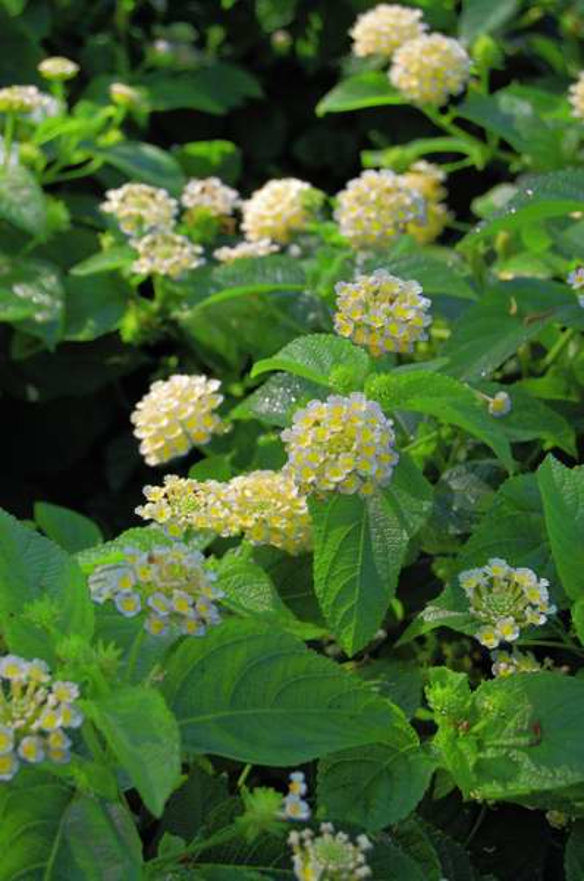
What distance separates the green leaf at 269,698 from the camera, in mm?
About 564 millimeters

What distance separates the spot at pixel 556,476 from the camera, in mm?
About 618 millimeters

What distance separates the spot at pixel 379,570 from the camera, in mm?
About 615 millimeters

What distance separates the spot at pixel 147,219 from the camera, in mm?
About 802 millimeters

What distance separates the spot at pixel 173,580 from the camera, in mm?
About 544 millimeters

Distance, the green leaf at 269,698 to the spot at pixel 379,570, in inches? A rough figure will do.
About 3 inches

